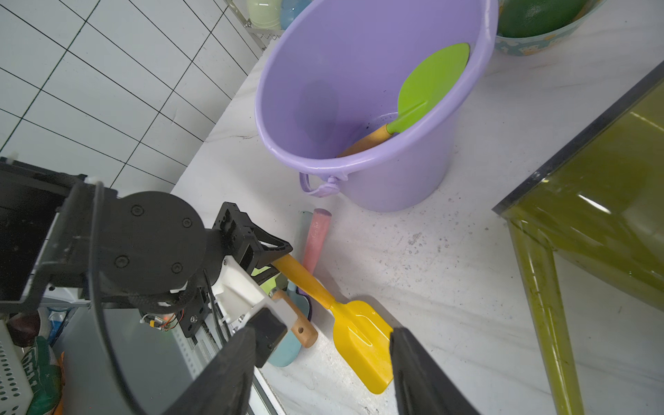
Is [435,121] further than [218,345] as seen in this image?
No

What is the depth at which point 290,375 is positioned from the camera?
1.046ft

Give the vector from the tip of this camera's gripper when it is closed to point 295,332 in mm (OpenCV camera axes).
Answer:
(-33, 94, 193)

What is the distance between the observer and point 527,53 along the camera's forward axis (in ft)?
0.968

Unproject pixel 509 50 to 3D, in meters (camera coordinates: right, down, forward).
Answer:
(0.239, -0.187, 0.296)

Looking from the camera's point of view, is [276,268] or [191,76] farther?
[191,76]

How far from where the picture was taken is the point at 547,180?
178 mm

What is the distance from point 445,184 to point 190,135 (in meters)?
0.640

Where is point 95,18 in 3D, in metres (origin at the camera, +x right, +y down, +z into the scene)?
(-0.419, -0.326, 0.428)

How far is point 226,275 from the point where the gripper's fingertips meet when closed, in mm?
148

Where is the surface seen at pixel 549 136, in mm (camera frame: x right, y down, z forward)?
(265, -77, 270)

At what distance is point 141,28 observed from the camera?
0.477 metres

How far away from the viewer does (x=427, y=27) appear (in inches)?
9.27

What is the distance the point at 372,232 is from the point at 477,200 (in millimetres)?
134

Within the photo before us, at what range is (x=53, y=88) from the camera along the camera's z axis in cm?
43.0

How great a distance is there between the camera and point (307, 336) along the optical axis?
0.283 m

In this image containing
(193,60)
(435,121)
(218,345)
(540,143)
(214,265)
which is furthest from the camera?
(193,60)

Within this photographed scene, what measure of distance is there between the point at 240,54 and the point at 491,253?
70.8 centimetres

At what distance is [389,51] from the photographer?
0.282 meters

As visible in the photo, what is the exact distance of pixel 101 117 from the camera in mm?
495

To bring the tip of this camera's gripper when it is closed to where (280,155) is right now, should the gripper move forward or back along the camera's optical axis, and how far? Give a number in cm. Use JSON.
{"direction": "forward", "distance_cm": 10.5}

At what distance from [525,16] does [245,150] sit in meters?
0.487

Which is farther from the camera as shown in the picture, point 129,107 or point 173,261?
point 129,107

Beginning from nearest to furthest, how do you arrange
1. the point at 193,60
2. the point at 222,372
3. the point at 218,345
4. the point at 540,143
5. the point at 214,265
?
the point at 222,372 → the point at 214,265 → the point at 540,143 → the point at 218,345 → the point at 193,60

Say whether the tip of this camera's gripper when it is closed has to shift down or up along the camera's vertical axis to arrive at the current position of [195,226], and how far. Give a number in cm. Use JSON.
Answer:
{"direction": "up", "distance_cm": 3.7}

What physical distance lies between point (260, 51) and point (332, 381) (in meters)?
0.752

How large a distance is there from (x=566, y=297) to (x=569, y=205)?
107 mm
